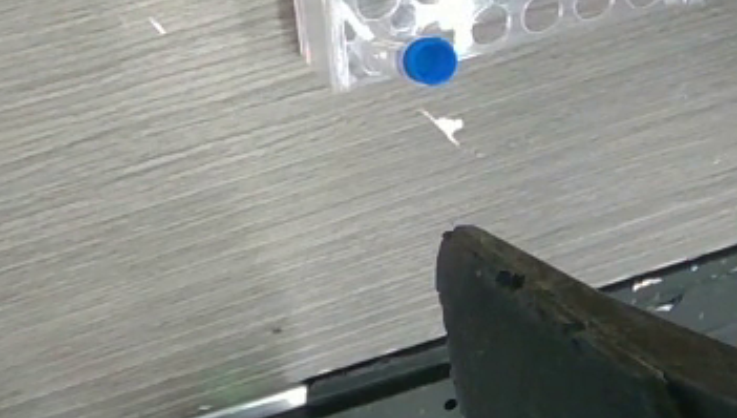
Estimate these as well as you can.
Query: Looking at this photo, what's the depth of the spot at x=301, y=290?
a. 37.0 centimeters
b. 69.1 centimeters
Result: a.
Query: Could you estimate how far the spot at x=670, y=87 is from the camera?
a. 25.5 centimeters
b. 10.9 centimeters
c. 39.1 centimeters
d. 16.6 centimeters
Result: c.
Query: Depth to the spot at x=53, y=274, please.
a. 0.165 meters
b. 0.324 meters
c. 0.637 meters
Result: b.
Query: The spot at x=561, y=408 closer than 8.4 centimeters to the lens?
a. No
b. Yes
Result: a.
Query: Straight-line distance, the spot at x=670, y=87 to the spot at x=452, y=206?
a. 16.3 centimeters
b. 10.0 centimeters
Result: b.
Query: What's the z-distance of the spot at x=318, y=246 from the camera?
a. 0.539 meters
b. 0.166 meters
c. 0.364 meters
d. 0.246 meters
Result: c.
